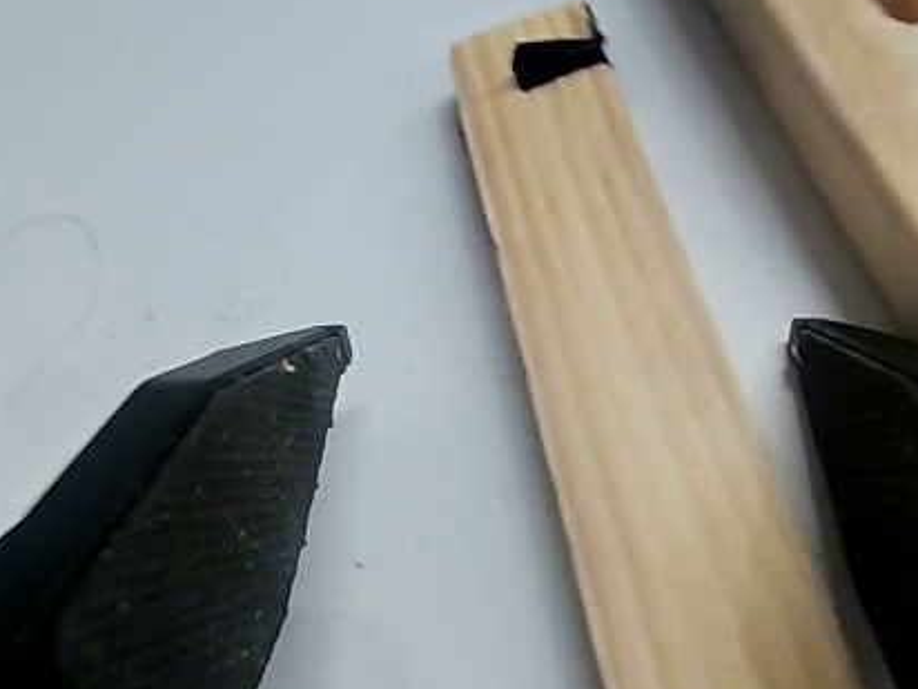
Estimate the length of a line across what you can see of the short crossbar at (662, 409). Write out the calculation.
True span ≈ 2.6 cm
Edges: (543, 441), (741, 389)
Span in the image = √((741 - 543)² + (441 - 389)²) = 205 px
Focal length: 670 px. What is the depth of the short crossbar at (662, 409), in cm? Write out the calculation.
Distance from the camera = focal length × true span / span in the image = 670 × 2.6 / 205 = 8.5 cm
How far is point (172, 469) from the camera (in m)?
0.061
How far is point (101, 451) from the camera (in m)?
0.061
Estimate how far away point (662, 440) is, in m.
0.085
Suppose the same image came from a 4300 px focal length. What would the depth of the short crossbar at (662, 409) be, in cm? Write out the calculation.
Distance from the camera = focal length × true span / span in the image = 4300 × 2.6 / 205 = 54.5 cm
